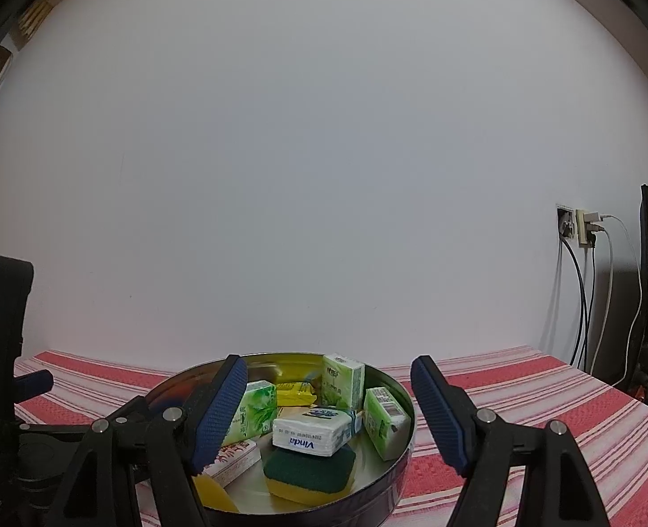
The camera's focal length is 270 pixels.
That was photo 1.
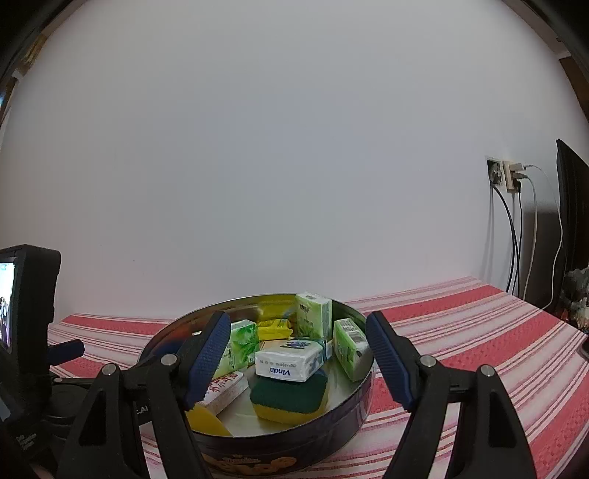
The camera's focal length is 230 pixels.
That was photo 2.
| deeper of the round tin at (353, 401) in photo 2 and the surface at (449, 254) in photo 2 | surface at (449, 254) in photo 2 |
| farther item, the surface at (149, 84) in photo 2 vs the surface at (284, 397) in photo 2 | surface at (149, 84) in photo 2 |
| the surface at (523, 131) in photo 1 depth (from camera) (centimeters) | 43 |
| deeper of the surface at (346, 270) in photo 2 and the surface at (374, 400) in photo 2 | surface at (346, 270) in photo 2 |
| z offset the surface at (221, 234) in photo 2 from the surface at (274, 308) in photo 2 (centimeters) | 9 |
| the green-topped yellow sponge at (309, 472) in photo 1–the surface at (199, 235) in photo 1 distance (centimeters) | 41 |
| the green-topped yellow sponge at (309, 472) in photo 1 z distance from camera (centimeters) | 18 |
